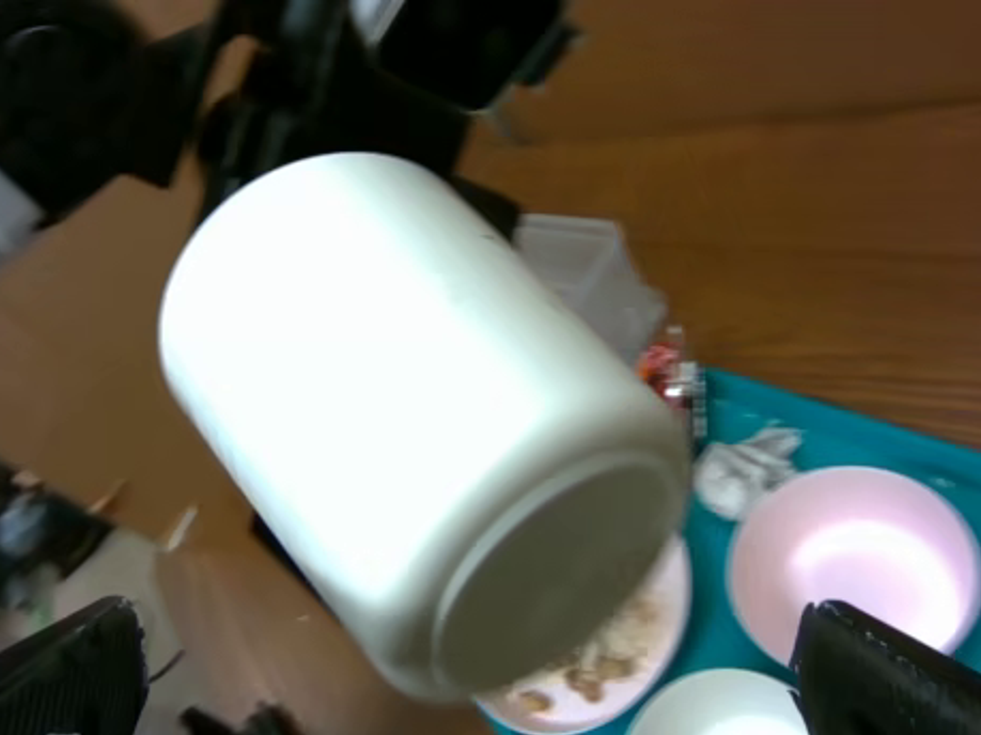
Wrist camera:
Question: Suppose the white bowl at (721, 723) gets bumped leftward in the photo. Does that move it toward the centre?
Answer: yes

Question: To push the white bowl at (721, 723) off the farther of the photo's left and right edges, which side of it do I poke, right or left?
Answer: right

